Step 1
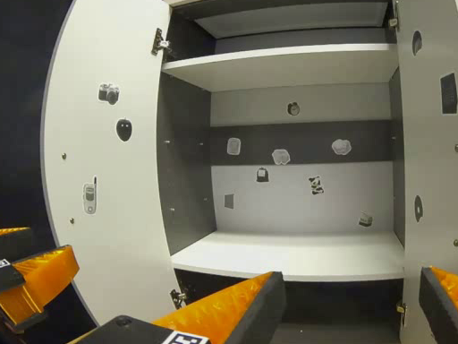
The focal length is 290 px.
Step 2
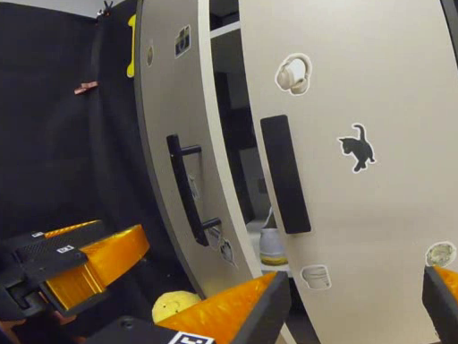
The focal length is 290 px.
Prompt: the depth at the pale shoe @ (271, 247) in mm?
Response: Around 536 mm.

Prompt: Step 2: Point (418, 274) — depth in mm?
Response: The depth is 316 mm.

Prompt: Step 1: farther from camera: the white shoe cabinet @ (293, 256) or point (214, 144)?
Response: Farther: point (214, 144)

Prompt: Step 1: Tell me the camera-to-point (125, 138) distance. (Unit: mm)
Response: That's 482 mm.

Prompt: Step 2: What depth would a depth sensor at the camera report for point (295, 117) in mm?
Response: I'd estimate 335 mm.

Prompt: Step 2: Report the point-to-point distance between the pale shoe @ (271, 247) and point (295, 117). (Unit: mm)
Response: 314 mm

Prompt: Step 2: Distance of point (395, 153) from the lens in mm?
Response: It's about 293 mm away.

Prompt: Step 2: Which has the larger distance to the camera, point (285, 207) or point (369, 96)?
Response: Point (285, 207) lies farther out.

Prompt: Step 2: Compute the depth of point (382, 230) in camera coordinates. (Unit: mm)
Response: 322 mm.

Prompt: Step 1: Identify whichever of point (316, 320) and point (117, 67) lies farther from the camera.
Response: That's point (316, 320).

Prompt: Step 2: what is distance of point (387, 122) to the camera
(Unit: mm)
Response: 289 mm or so.

